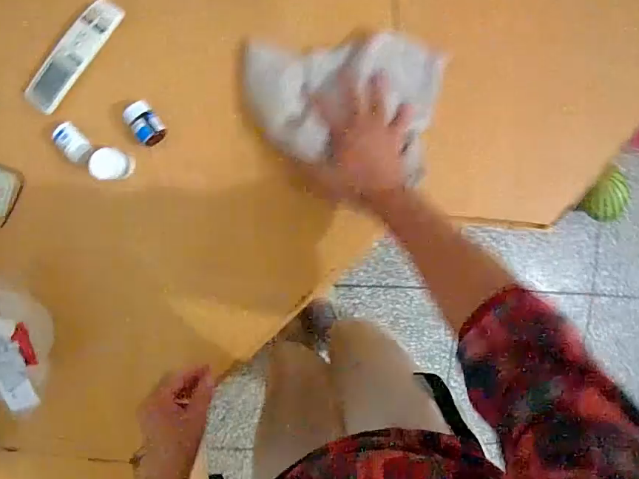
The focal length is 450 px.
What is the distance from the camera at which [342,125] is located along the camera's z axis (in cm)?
47.9

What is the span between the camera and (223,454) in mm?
1255

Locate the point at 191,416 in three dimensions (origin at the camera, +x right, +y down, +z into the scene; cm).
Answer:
(-12.2, 16.9, 40.1)

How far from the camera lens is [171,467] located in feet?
1.20

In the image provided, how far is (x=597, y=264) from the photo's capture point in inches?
52.06

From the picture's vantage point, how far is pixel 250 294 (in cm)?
52.6

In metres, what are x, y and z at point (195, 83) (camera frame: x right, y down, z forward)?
(-0.140, -0.189, 0.501)

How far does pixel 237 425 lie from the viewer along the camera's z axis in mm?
1263

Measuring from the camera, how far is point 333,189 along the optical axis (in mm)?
478

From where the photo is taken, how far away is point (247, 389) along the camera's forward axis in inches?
49.88

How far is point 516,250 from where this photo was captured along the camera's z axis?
1287 millimetres
